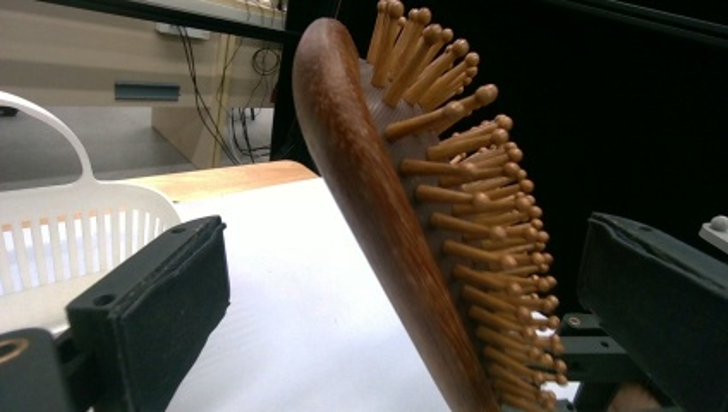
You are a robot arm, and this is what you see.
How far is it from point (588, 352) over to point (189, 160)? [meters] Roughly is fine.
1.81m
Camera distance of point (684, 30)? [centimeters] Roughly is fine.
79cm
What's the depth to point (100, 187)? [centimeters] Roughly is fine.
23cm
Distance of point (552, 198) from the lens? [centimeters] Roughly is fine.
109cm
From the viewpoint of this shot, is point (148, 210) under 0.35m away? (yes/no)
yes
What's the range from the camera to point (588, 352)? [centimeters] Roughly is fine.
17cm
